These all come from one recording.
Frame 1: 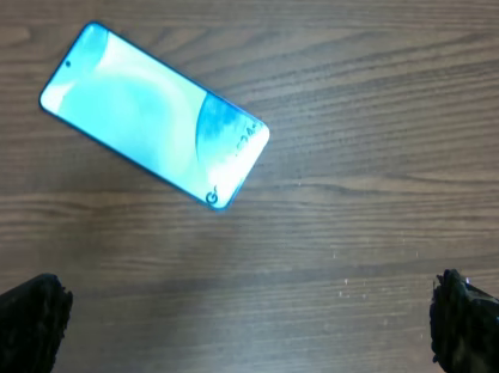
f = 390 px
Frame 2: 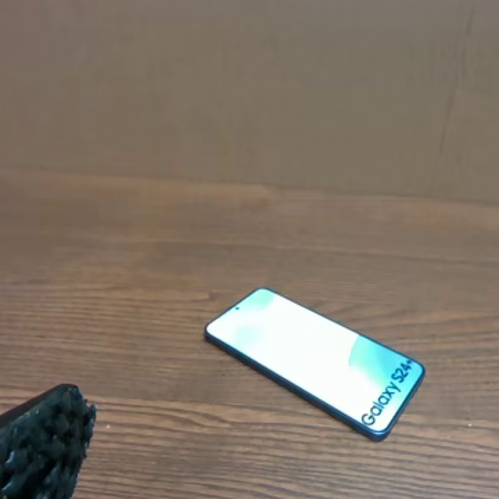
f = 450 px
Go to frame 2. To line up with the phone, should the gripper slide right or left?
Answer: right
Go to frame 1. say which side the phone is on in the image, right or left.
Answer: left
